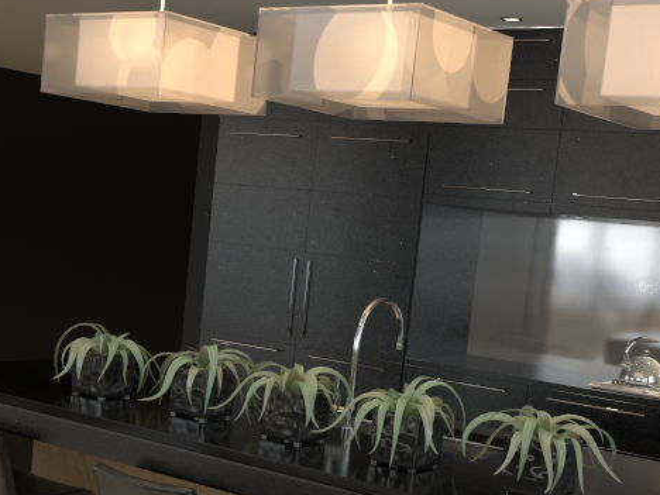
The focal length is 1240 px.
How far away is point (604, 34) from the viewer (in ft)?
10.2

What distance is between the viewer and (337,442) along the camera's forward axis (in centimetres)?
362

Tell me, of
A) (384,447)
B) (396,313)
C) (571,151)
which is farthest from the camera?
(571,151)

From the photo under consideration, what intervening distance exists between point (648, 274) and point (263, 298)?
211cm

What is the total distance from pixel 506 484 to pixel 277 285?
4.07 m

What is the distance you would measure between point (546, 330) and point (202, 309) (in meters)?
2.02

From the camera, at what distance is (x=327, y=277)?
6.93 m

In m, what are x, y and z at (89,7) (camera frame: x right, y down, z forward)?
(-1.32, -1.31, 6.94)

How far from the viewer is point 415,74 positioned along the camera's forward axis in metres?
3.42

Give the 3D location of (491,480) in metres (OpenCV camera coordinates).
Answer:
(0.43, 0.62, 3.29)

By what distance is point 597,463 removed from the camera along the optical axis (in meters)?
3.74

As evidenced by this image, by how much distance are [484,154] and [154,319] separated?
6637 mm

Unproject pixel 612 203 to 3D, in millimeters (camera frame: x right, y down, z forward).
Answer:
(1326, -195, 6041)

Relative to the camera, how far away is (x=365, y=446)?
3600mm

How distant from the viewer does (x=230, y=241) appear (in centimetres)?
732

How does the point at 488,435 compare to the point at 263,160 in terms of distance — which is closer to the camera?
the point at 488,435

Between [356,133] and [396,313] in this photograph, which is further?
[356,133]

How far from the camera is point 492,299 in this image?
7130 mm

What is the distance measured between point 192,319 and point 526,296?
1.98 m

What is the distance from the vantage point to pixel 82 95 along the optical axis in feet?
14.4

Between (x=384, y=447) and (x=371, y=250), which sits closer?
(x=384, y=447)

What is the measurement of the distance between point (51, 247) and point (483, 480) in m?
8.48

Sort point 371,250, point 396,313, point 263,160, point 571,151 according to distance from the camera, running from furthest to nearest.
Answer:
point 263,160 > point 371,250 > point 571,151 > point 396,313
